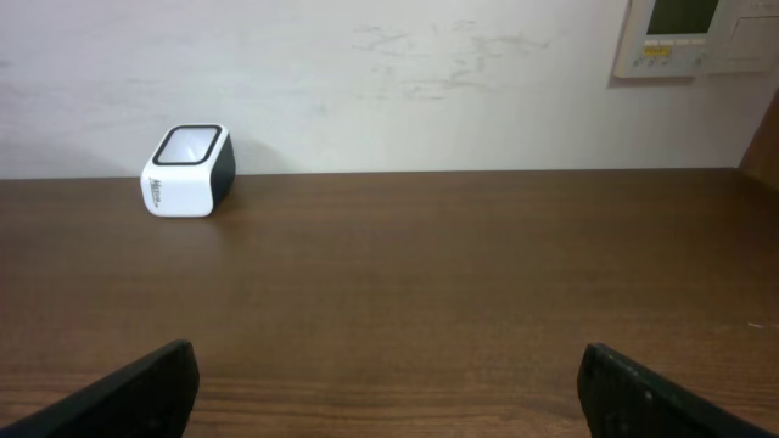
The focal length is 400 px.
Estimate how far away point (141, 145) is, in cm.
60.9
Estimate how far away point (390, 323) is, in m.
0.341
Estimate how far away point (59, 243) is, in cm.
46.1
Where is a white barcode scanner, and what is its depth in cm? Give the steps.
Position in the image: (188, 175)
Opposite edges: (143, 170), (235, 170)
Size in pixels = 235 - 143 = 92 px
Physical size ≈ 11.6 cm
Depth = focal length · physical size / size in pixels = 400 · 11.6 / 92 = 50.4 cm
